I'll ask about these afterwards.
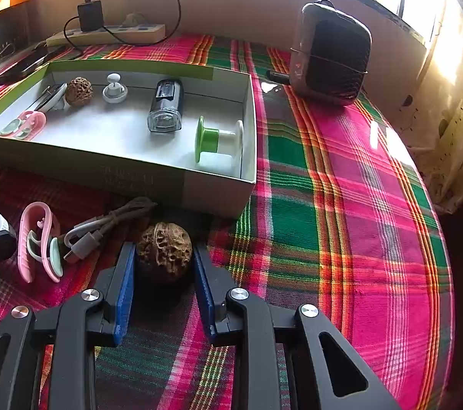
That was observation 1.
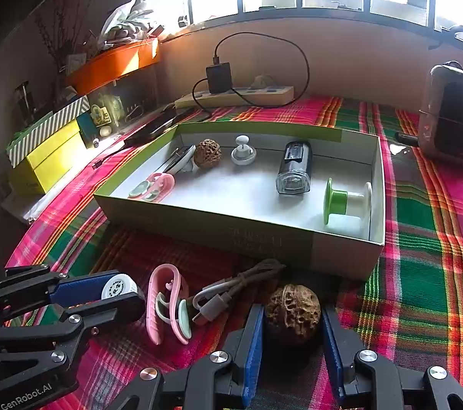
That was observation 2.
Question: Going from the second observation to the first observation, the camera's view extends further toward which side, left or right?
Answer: right

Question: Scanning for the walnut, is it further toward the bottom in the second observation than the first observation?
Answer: yes

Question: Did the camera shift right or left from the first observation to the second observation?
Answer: left

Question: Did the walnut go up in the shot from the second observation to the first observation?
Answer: yes

